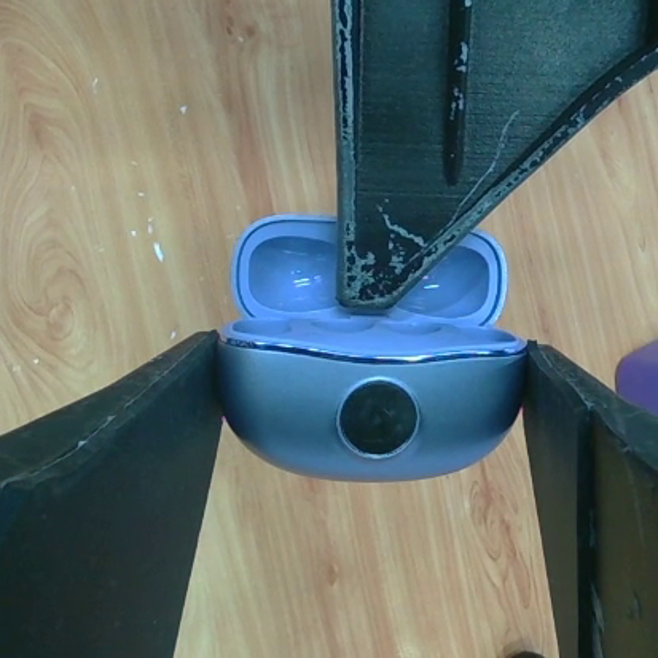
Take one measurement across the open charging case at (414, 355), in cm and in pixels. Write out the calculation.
Actual size: about 5.9 cm
Endpoints: (221, 337), (522, 366)
Size in the image = sqrt((522 - 221)^2 + (366 - 337)^2) = 302 px
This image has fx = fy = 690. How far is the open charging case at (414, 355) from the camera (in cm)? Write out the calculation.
Depth = focal length * actual size / size in the image = 690 * 5.9 / 302 = 13.5 cm
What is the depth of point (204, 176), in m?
0.327
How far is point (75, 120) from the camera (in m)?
0.298
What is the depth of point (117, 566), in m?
0.091
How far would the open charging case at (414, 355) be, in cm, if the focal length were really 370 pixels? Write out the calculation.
Depth = focal length * actual size / size in the image = 370 * 5.9 / 302 = 7.2 cm
